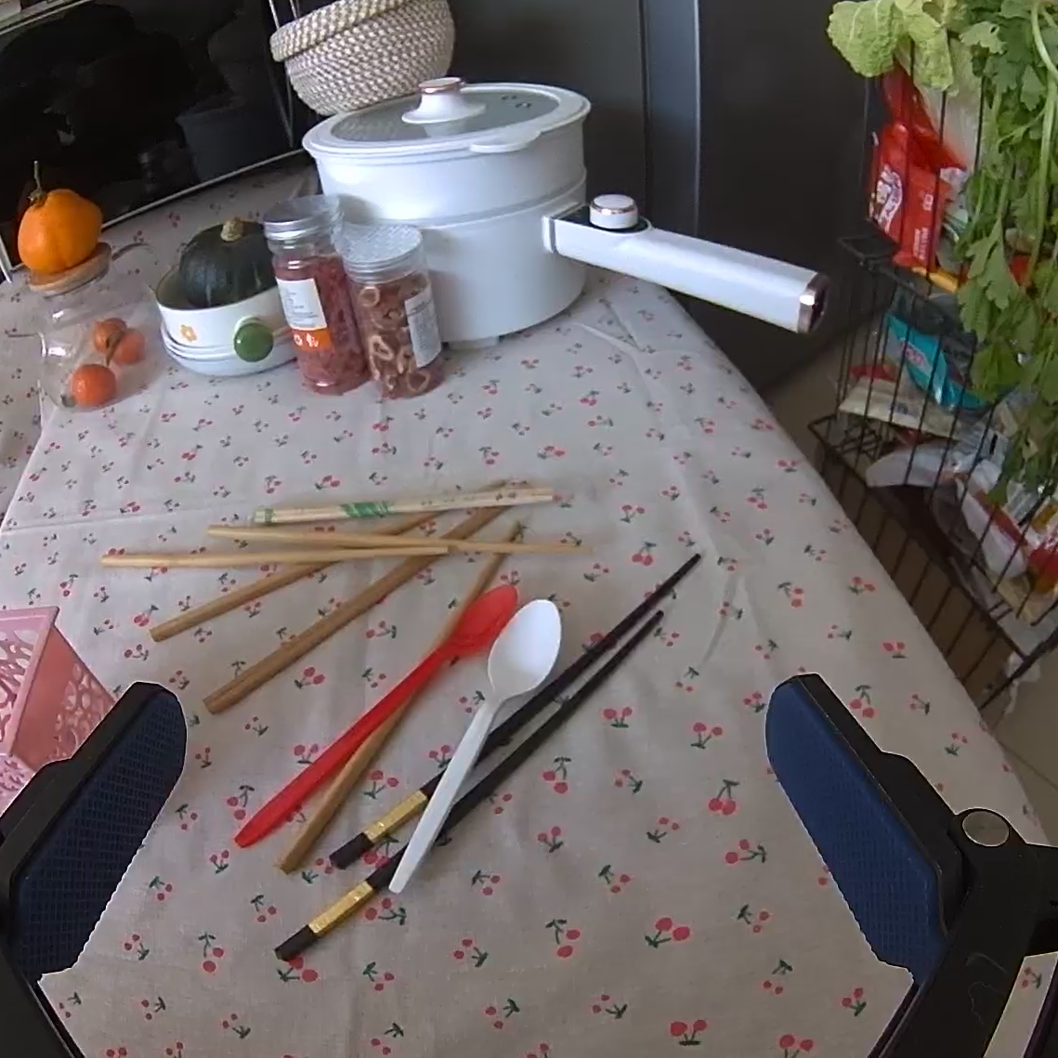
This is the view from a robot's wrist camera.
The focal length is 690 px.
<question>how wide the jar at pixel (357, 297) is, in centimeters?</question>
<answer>5.6 centimeters</answer>
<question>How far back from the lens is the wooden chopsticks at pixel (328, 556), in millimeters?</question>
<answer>398 millimeters</answer>
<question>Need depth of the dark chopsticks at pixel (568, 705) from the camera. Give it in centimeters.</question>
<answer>31.4 centimeters</answer>
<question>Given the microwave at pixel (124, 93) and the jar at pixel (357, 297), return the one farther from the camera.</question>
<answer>the microwave</answer>
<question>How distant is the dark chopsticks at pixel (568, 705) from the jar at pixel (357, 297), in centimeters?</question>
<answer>31.7 centimeters</answer>
